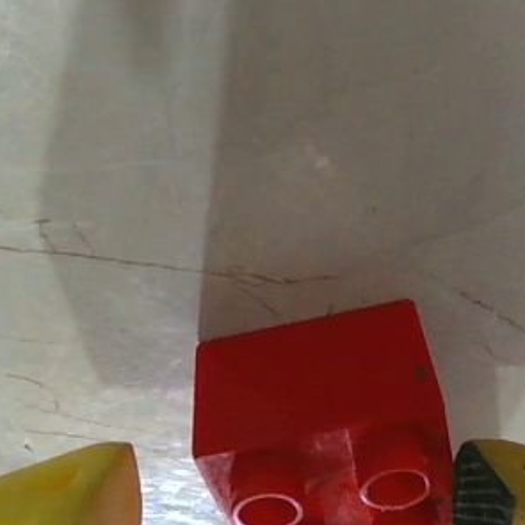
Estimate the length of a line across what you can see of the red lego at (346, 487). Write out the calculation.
Physical span ≈ 3.0 cm
Endpoints: (224, 513), (451, 465)
Apparent span = √((451 − 224)² + (513 − 465)²) = 232 px
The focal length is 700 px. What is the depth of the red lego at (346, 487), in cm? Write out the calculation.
Depth = focal length × physical span / apparent span = 700 × 3.0 / 232 = 9.1 cm
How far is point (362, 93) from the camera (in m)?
0.079
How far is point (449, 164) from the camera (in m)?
0.085
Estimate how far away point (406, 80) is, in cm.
7.8
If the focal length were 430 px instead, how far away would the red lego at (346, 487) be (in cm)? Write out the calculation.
Depth = focal length × physical span / apparent span = 430 × 3.0 / 232 = 5.6 cm
